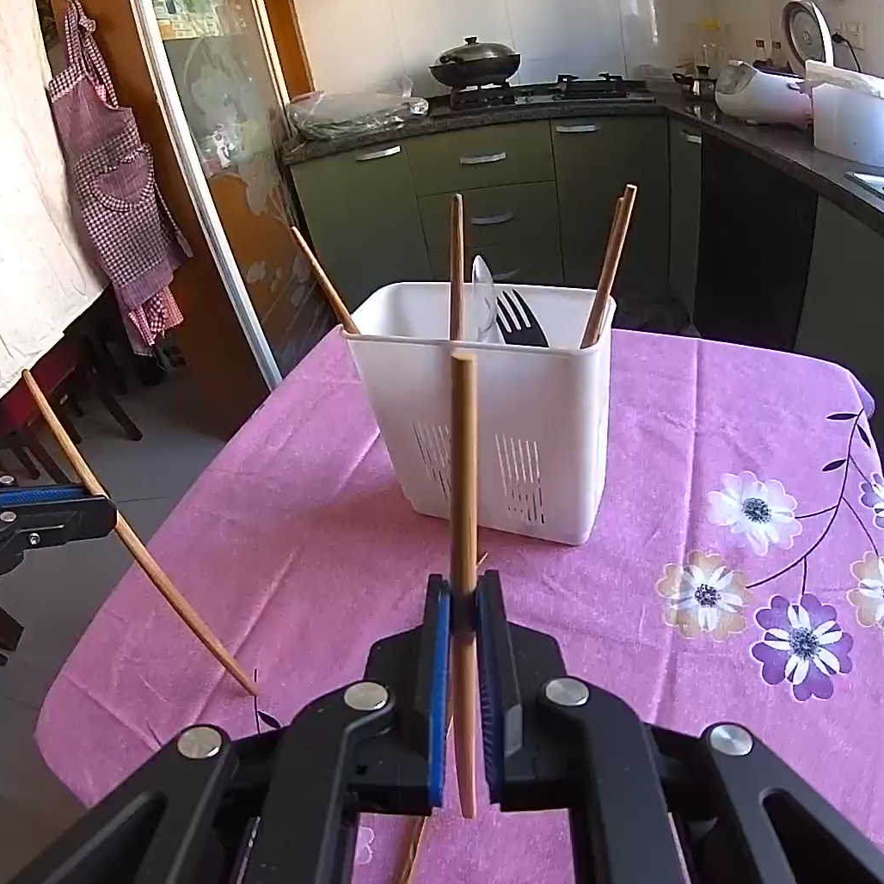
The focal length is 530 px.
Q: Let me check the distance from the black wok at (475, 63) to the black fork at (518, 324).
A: about 1646 millimetres
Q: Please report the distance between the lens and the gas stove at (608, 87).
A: about 1493 millimetres
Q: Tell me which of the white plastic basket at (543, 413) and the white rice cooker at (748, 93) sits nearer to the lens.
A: the white plastic basket
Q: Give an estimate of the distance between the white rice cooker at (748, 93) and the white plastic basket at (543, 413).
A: about 1362 millimetres
